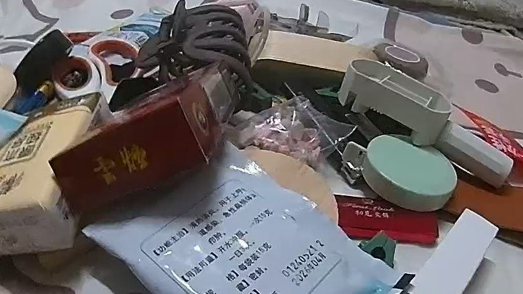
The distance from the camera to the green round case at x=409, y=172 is 18 cm.
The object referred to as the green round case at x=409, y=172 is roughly 6 cm long.
